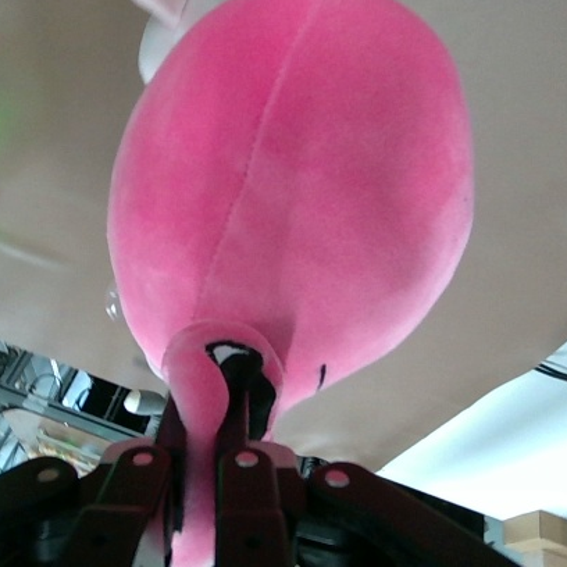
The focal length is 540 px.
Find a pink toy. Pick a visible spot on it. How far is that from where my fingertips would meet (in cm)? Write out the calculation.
Where the fingertips would meet: pixel (207, 443), depth ≈ 16.4 cm
Pink toy: pixel (291, 211), depth ≈ 16.4 cm
Forward = object depth − fingertip depth = 16.4 − 16.4 = 0.0 cm
Right of the fingertips ≈ 2.5 cm
Down from the fingertips ≈ -7.1 cm
Total distance = √(forward² + right² + down²) = √(0.0² + 2.5² + (-7.1)²) = 7.5 cm
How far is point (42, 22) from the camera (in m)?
0.62
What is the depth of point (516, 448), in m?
1.07
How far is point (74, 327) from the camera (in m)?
1.29
